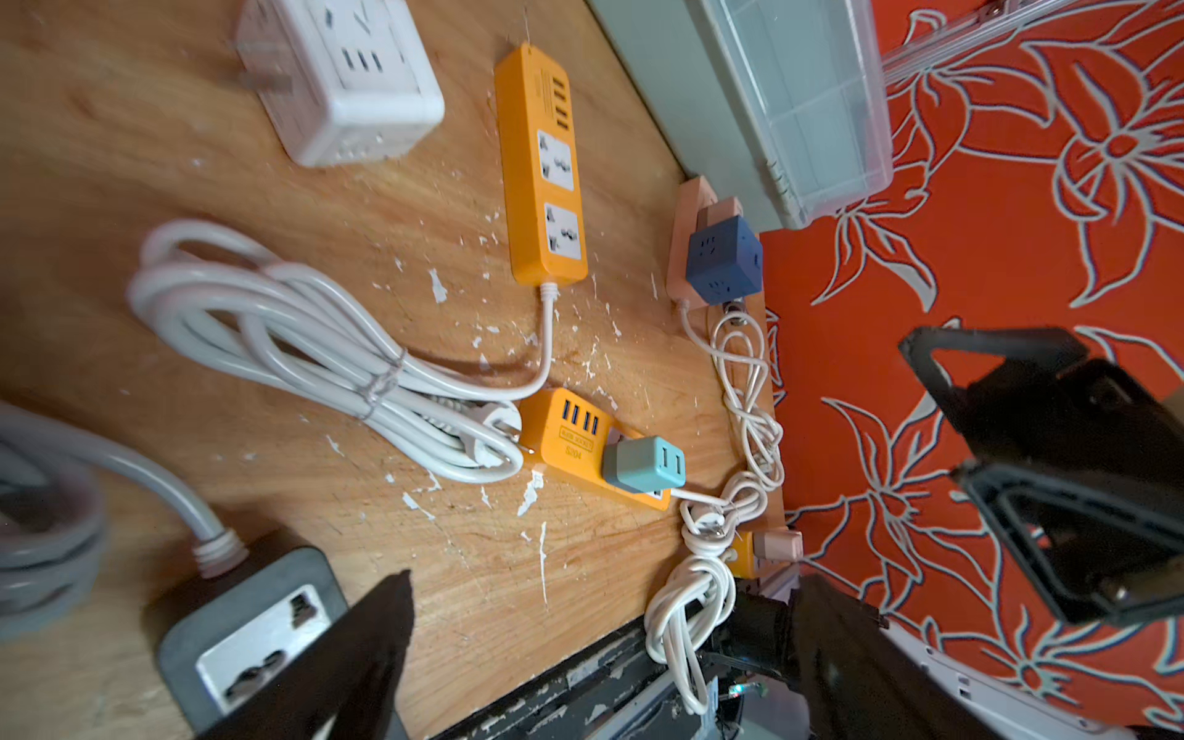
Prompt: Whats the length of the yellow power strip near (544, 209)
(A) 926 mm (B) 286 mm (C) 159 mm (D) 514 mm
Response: (C) 159 mm

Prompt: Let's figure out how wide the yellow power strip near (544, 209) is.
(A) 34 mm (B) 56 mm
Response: (B) 56 mm

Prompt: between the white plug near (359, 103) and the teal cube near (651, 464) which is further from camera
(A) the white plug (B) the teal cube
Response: (B) the teal cube

